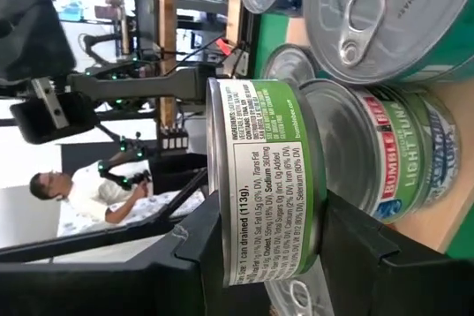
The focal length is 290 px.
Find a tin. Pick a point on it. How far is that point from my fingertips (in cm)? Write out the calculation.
Where the fingertips would meet: at (276, 206), depth ≈ 10.9 cm
Tin: at (266, 166), depth ≈ 8.9 cm
Ahead = object depth − fingertip depth = 8.9 − 10.9 = -2.0 cm
Right of the fingertips ≈ -0.5 cm
Down from the fingertips ≈ -1.6 cm
Straight-line distance = √(ahead² + right² + down²) = √((-2.0)² + (-0.5)² + (-1.6)²) = 2.6 cm
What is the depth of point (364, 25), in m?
0.12
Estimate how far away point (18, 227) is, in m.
3.21
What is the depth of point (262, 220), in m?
0.09
